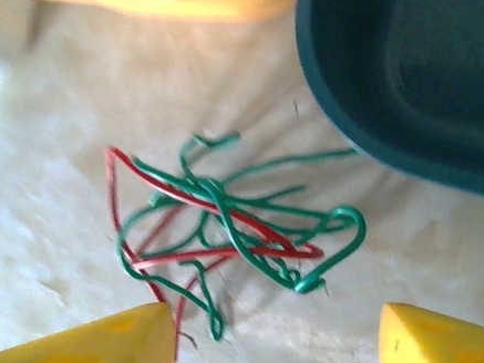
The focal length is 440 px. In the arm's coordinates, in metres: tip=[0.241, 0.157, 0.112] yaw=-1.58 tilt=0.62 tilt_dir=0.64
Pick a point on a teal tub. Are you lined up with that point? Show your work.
Teal tub: pixel (473, 34)
Where the gripper would land if it went straight down: (368, 248)
Offset right in the image ≈ 0.043 m
Offset up in the image ≈ 0.088 m
Image right, in the arm's axes = (cos(yaw), sin(yaw)) = (cos(-1.58), sin(-1.58)) = (-0.009, -1.000)
Image up, in the arm's axes = (-sin(yaw), cos(yaw)) = (1.000, -0.009)
Move = offset right * image right + offset up * image up = 0.043 * (-0.009, -1.000) + 0.088 * (1.000, -0.009) = (0.088, -0.044) m
Target = tip + move = (0.241, 0.157) + (0.088, -0.044) = (0.329, 0.113) m
Length of the move = sqrt(0.088^2 + (-0.044)^2) = 0.098 m
Lined up (within 0.02 m)? 0.098 >= 0.02, so no
